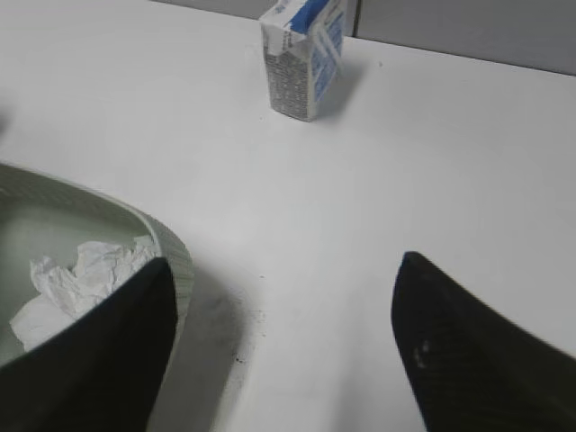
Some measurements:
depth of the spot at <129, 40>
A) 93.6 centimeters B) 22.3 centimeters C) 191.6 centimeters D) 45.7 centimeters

D

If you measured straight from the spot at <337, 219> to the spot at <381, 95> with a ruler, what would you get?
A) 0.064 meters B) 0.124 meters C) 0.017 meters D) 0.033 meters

B

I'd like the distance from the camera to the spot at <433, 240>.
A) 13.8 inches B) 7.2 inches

A

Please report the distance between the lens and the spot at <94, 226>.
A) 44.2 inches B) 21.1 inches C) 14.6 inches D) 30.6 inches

C

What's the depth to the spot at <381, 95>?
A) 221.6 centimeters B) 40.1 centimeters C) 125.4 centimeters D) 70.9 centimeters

B

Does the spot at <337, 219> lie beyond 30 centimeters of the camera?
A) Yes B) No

A

